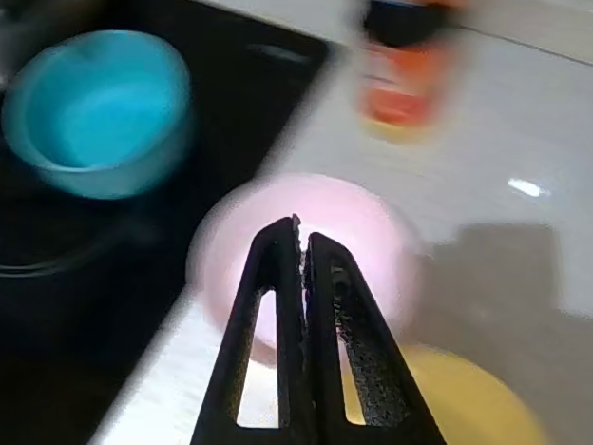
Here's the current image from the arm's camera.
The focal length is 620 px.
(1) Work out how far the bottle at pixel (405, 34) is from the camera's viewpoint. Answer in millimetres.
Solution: 354mm.
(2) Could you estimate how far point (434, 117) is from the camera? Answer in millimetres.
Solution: 424mm.
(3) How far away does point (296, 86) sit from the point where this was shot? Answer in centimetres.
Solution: 44.7cm.
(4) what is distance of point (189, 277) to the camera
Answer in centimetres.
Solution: 38.7cm.
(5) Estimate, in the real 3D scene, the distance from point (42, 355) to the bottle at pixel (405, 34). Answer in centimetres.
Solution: 28.7cm.
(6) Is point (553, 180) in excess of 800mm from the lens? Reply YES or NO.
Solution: NO.
